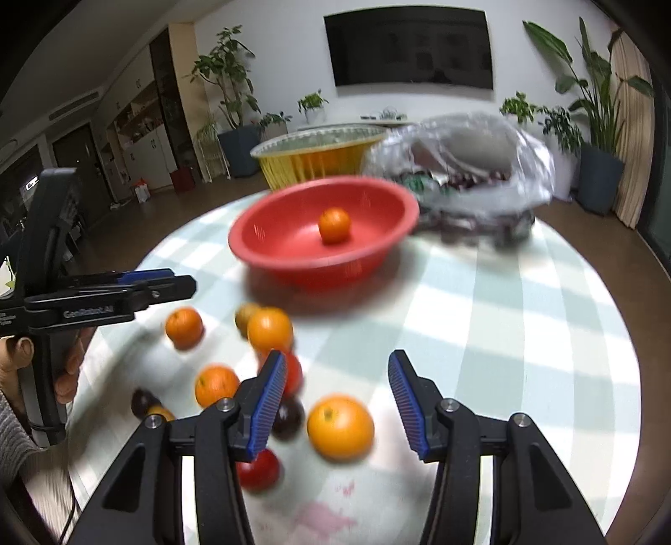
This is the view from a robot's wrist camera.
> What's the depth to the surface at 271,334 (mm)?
180
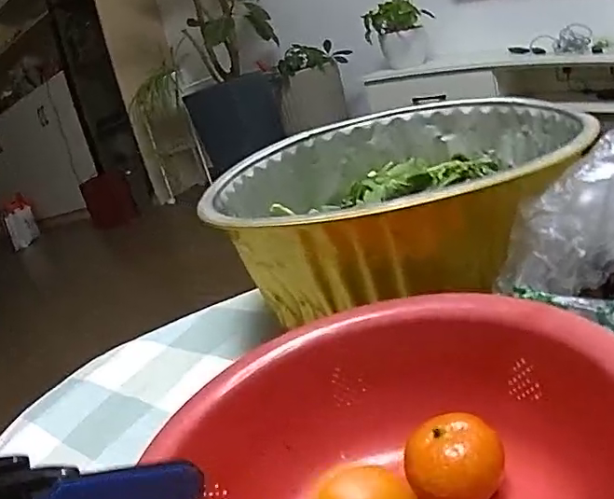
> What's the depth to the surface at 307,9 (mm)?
2478
